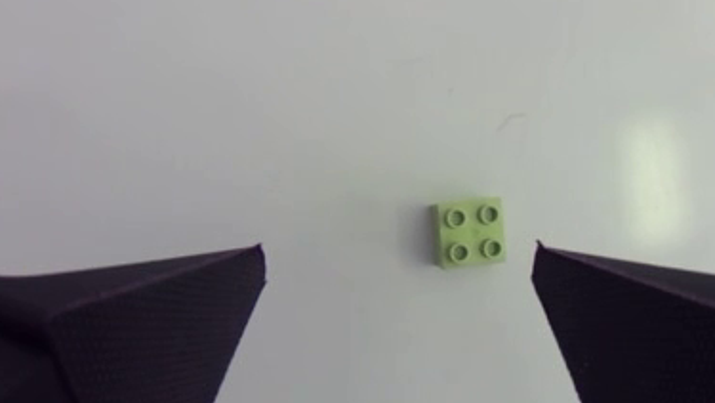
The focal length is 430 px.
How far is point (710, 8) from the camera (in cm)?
25.7
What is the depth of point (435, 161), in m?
0.221
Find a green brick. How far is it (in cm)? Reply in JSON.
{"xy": [473, 216], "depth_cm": 19.8}
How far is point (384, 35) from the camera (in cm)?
23.0
